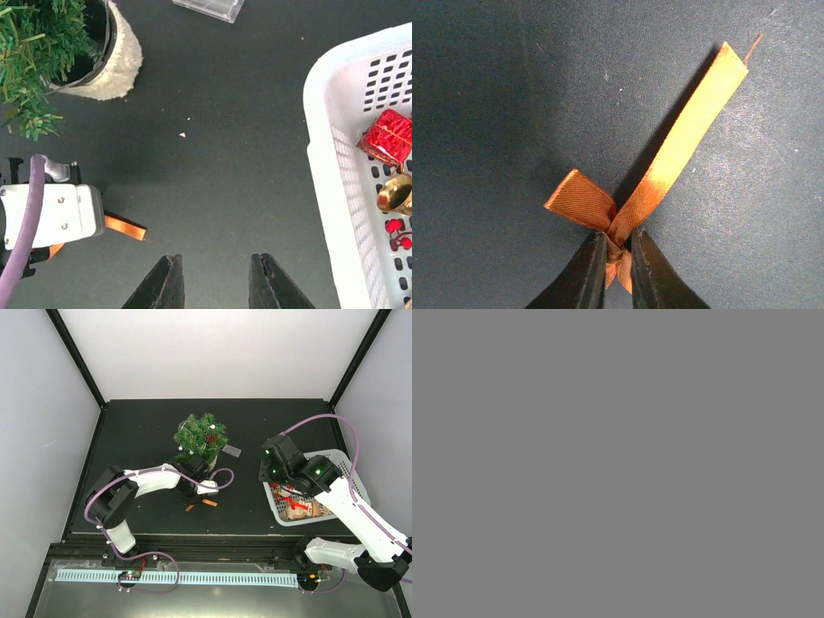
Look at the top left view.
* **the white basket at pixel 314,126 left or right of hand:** Right
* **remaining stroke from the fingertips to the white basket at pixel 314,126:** 0.147 m
